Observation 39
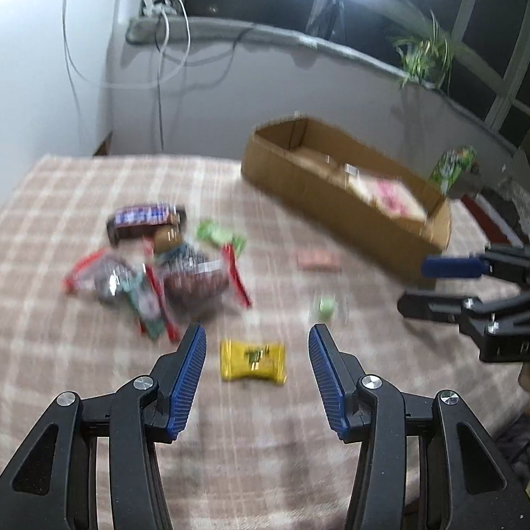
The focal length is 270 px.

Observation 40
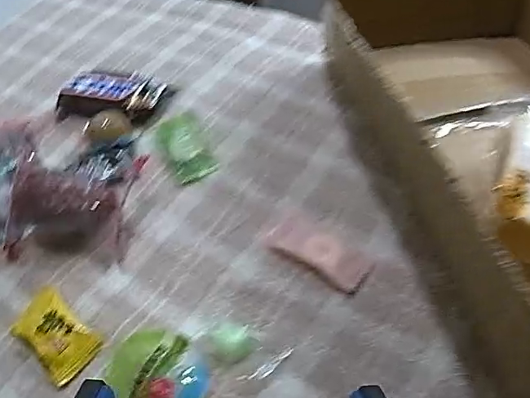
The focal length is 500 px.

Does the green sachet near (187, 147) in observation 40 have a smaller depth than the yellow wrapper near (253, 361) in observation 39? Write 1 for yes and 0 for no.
0
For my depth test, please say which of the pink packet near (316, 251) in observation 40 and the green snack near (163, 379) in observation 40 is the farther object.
the pink packet
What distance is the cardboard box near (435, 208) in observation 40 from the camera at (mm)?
197 mm
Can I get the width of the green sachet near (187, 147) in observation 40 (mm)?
28 mm
